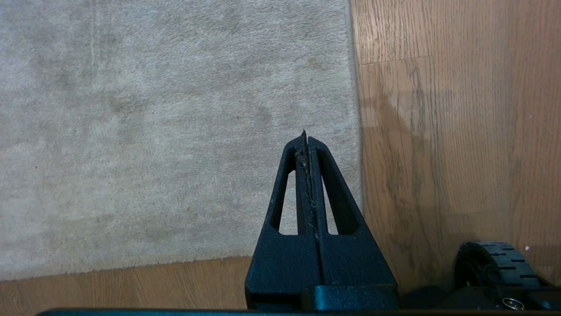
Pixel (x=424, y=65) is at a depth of 51 cm.
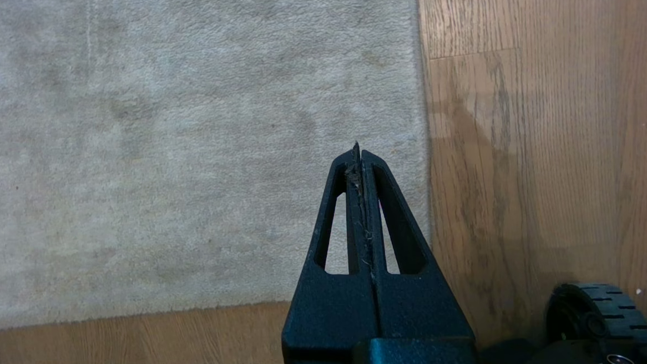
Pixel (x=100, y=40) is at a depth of 53 cm.
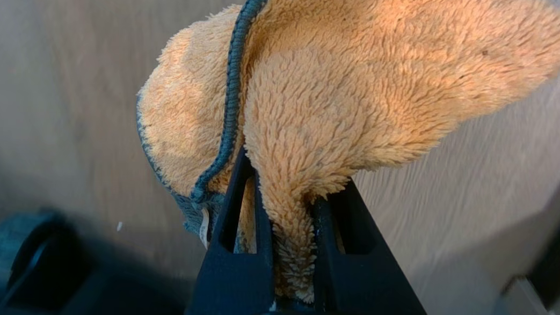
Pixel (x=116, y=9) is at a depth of 34 cm.
